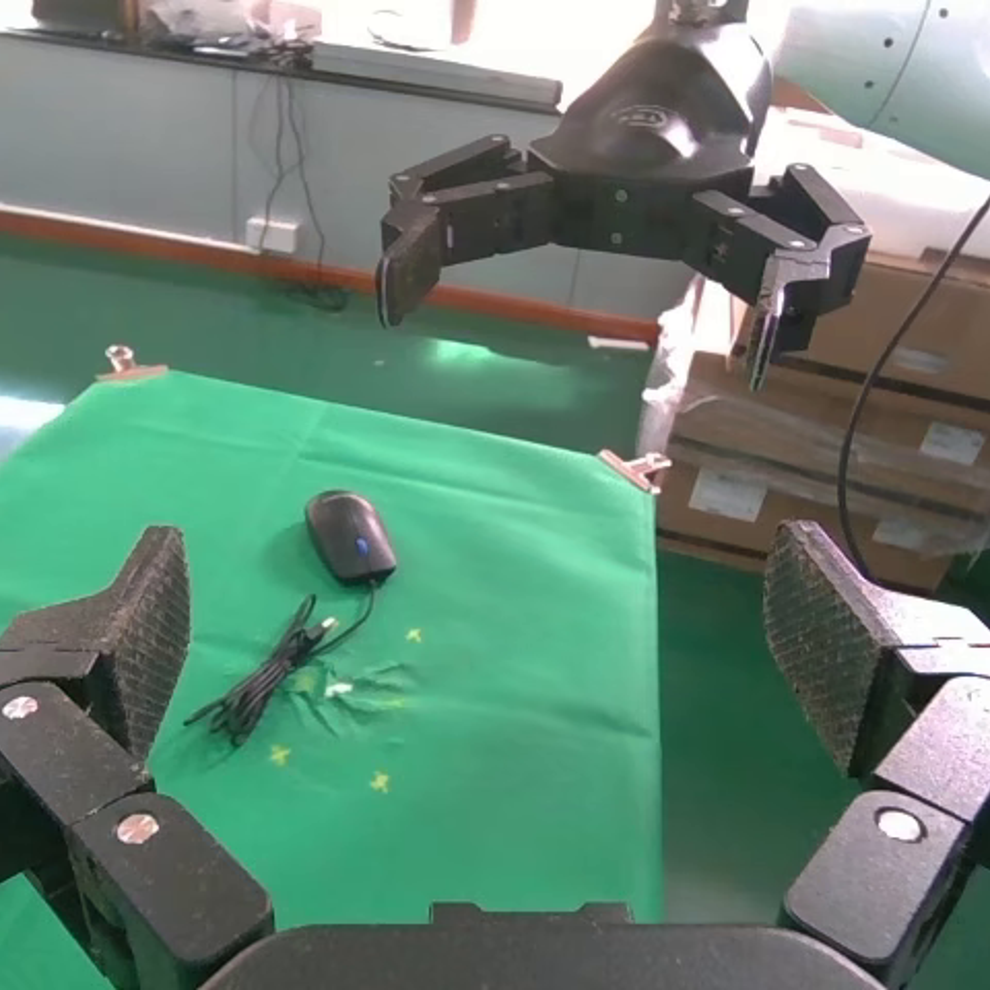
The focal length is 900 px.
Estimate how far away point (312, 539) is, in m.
0.726
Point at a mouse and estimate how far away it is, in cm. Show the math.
Position in the image: (349, 535)
Edge pixels: (317, 554), (382, 521)
Size in pixels = √((382 − 317)² + (554 − 521)²) = 73 px
Physical size ≈ 5.7 cm
Depth = focal length × physical size ÷ size in pixels = 900 × 5.7 ÷ 73 = 70.3 cm
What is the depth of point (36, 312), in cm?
270.8
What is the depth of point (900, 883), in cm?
7.9
